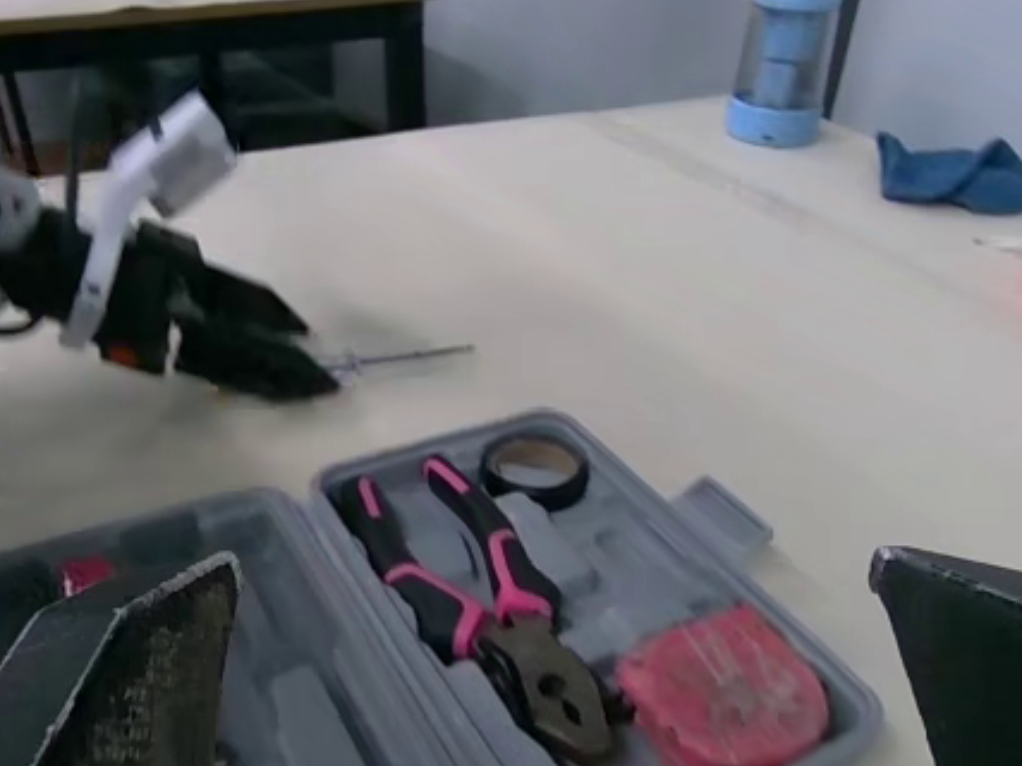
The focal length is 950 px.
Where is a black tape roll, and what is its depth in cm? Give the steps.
Position in the image: (522, 451)
Edges: (484, 453), (587, 483)
Apparent size = sqrt((587 - 484)**2 + (483 - 453)**2) = 107 px
Real size ~ 4.3 cm
Depth = focal length * real size / apparent size = 950 * 4.3 / 107 = 38.2 cm
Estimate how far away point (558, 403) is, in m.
0.457
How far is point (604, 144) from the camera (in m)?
0.801
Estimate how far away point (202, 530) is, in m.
0.347
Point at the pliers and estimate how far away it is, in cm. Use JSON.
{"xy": [554, 692], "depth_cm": 29.2}
